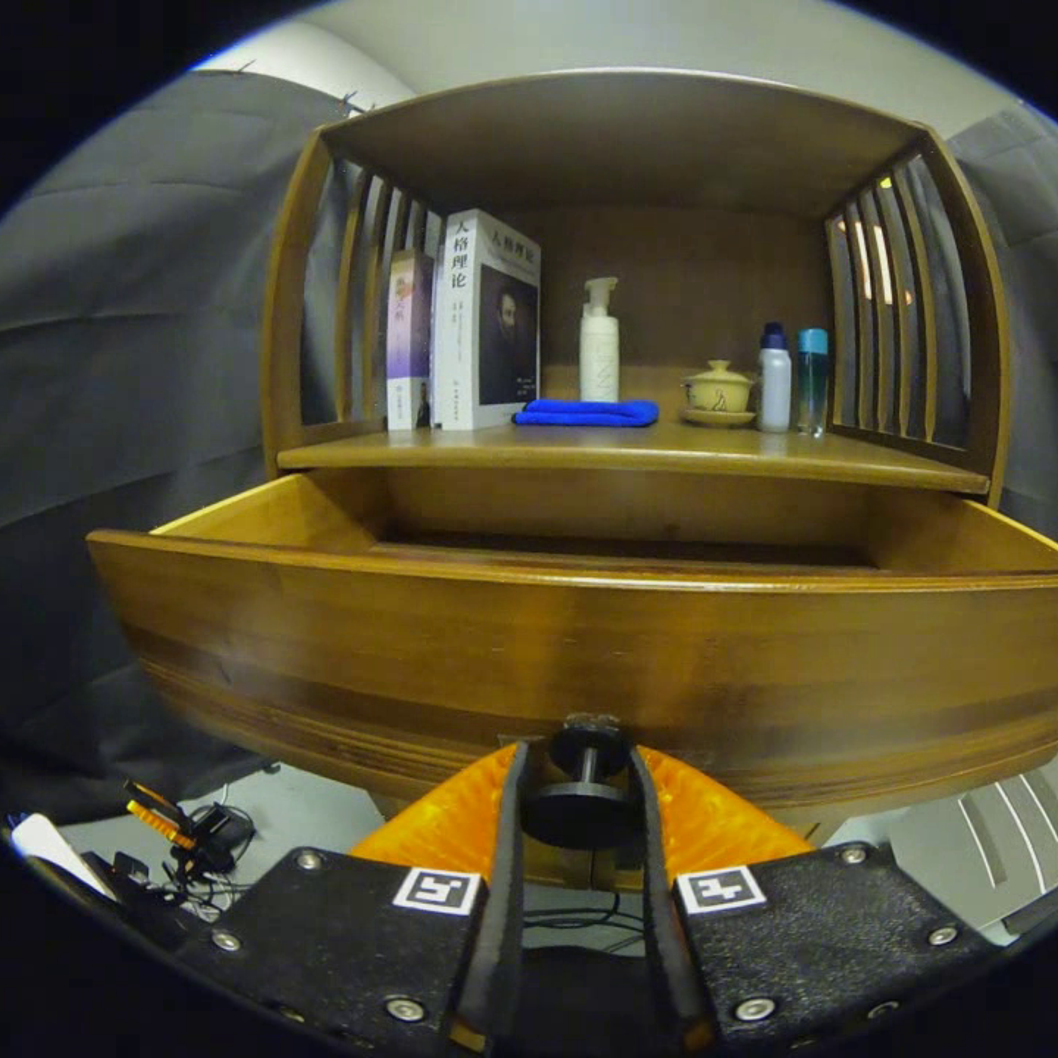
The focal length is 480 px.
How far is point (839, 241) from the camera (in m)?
0.428
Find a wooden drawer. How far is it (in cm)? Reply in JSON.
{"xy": [623, 648], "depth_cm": 14.0}
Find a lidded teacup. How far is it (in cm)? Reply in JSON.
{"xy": [719, 390], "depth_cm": 46.3}
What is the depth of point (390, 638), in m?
0.148
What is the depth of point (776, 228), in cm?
47.0
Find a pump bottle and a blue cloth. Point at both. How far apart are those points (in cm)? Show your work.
Pump bottle: pixel (600, 340), depth ≈ 47.9 cm
Blue cloth: pixel (585, 413), depth ≈ 46.9 cm
Offset in the image plane ≈ 10.5 cm
Depth offset = 47.9 − 46.9 = 1.0 cm
Straight-line distance = √(offset in the image plane² + depth offset²) = √(10.5² + 1.0²) = 10.5 cm
